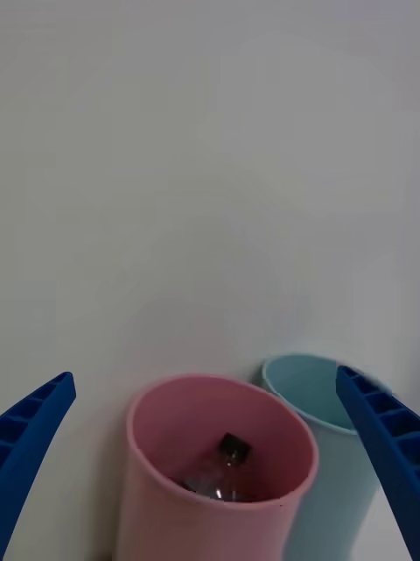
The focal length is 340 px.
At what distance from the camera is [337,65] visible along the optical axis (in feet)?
1.180

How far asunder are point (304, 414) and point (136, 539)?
185 millimetres

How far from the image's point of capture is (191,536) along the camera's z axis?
0.235 metres

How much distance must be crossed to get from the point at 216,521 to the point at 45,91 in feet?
1.001

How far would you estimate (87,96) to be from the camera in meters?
0.236

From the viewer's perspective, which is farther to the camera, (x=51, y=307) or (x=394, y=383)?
(x=394, y=383)

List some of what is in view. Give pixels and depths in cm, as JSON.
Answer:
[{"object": "PET bottle", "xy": [220, 469], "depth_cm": 37.9}]

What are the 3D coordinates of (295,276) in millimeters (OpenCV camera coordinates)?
(106, -7, 421)

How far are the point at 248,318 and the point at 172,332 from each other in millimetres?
100

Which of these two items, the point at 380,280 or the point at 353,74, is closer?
the point at 353,74

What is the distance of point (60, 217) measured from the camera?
0.247 metres

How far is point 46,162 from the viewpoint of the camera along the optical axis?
9.14 inches

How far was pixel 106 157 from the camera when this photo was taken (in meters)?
0.253

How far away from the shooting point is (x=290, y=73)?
1.083 feet

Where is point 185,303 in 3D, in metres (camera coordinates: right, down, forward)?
(-0.022, 0.021, 0.336)

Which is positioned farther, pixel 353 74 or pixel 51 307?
pixel 353 74

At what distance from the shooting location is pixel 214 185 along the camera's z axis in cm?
31.5

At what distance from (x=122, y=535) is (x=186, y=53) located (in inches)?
15.52
